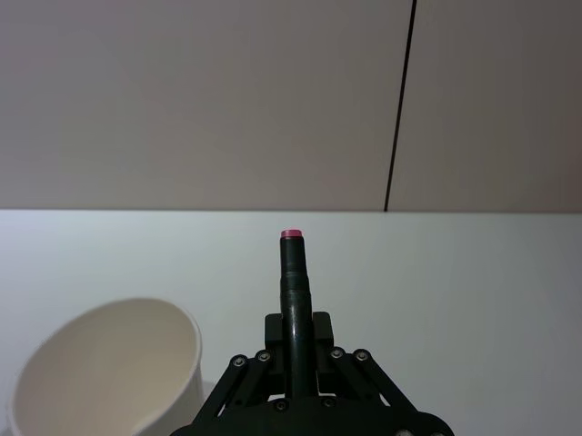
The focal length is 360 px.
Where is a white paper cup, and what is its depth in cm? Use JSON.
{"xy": [115, 372], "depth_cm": 22.6}
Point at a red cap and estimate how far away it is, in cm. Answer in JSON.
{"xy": [292, 232], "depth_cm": 18.4}
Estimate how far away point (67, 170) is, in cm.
46.8
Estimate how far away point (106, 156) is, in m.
0.455
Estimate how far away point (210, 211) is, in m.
0.492
